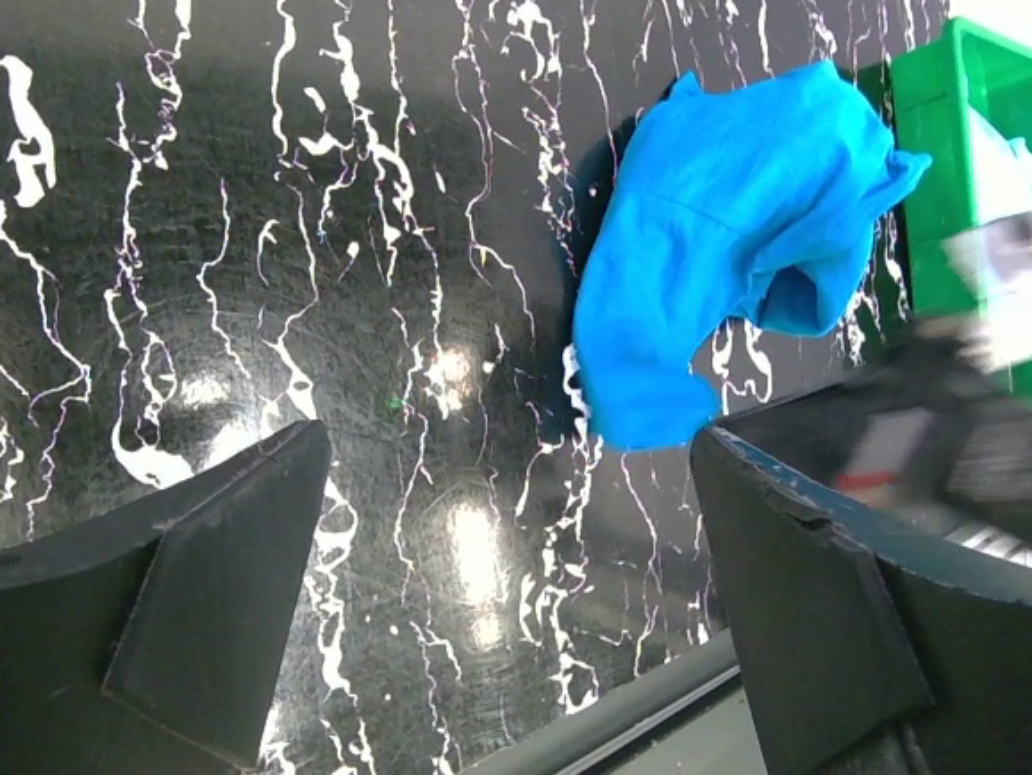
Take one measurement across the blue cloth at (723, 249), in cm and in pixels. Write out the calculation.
Physical size ≈ 24.1 cm
Edges: (612, 444), (830, 63)
Size in the image = √((830 − 612)² + (444 − 63)²) = 439 px
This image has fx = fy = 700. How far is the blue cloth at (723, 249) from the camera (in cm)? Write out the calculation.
Distance = focal length × physical size ÷ size in the image = 700 × 24.1 ÷ 439 = 38.4 cm
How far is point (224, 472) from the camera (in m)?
0.110
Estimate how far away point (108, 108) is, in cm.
25.9
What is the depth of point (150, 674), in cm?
7.9
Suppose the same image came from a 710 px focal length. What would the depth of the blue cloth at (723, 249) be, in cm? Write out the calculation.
Distance = focal length × physical size ÷ size in the image = 710 × 24.1 ÷ 439 = 39.0 cm
